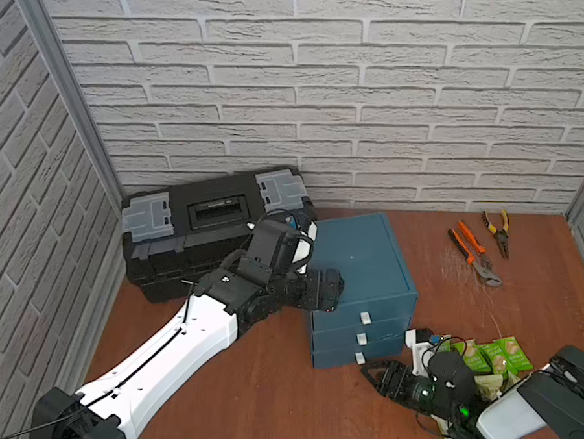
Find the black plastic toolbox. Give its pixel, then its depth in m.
(172, 239), 0.942 m
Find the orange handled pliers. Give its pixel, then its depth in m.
(474, 252), 1.149 m
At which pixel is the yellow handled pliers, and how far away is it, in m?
(502, 241), 1.170 m
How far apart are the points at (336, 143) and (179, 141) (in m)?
0.369
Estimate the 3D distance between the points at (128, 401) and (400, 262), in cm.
53.0
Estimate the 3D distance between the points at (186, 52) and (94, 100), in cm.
25.0
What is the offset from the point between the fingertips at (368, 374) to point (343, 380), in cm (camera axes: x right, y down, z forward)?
-4.9, 1.7, 2.2
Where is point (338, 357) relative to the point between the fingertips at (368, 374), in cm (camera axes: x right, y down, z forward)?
-5.8, -3.3, 0.1
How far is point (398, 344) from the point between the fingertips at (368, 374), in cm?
8.7
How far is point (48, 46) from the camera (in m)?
0.900
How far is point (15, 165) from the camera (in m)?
0.827
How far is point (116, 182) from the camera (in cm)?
117.5
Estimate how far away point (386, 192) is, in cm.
122.5
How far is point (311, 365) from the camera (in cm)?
93.9
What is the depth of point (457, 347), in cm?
97.3
